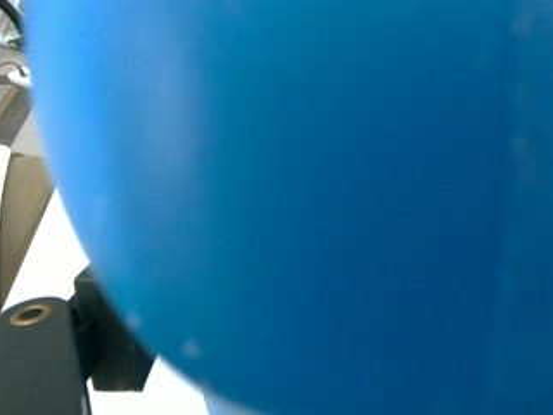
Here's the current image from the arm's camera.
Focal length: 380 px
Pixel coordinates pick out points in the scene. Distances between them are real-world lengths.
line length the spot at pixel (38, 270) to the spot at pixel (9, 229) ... 6.6 inches
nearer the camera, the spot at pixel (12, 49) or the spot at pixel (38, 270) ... The spot at pixel (38, 270)
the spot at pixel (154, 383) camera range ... 6.1 inches
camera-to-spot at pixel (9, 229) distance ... 12.6 inches
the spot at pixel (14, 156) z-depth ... 14.5 inches
